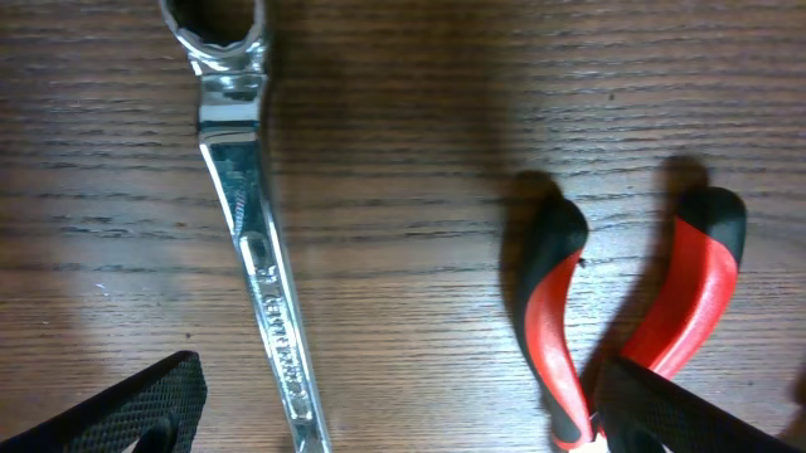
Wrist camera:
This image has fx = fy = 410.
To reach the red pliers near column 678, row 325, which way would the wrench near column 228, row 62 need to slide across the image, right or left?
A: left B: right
B
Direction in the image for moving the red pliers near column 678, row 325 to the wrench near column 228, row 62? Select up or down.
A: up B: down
A
